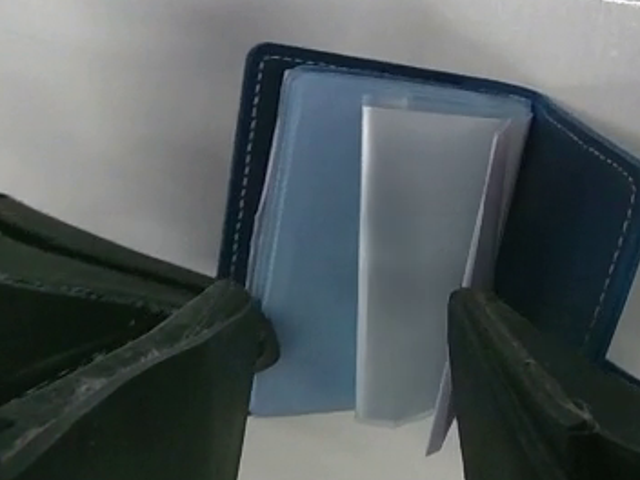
Is the card holder seen at column 579, row 199 located at the right of the gripper, in this picture? Reply YES or NO.
Answer:
YES.
Distance the end effector must still advance to draw even with the card holder seen at column 579, row 199 (cm)?
Answer:
2.3 centimeters.
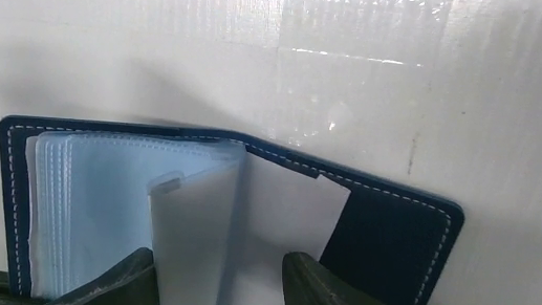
Is the card holder seen at column 392, row 239 located at the right of the gripper, in this picture? Reply YES or NO.
Answer:
YES.
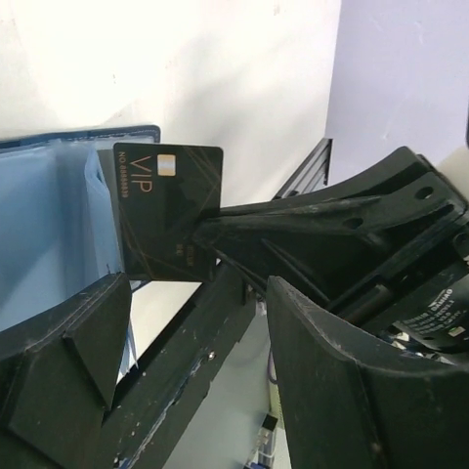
Is the wallet seen at column 46, row 210 located at the right of the gripper, in this picture? Reply YES or NO.
Answer:
NO.
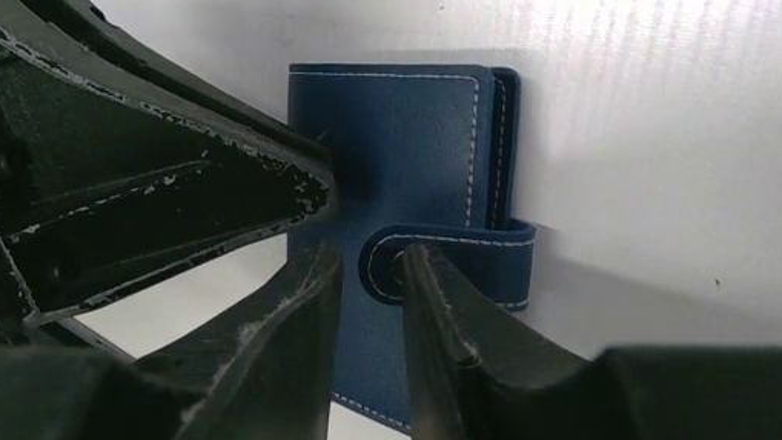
Is the card holder seen at column 420, row 137 located at the right of the gripper, in this picture? Reply YES or NO.
Answer:
YES.
